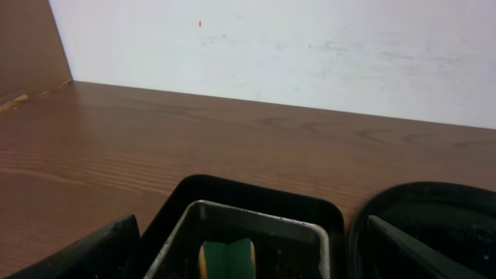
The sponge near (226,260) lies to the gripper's left.
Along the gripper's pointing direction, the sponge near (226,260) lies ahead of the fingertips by 8.7cm.
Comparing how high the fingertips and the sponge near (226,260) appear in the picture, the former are higher.
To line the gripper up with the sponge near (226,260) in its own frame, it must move 12.7cm down.
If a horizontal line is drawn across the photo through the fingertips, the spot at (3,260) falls below it.
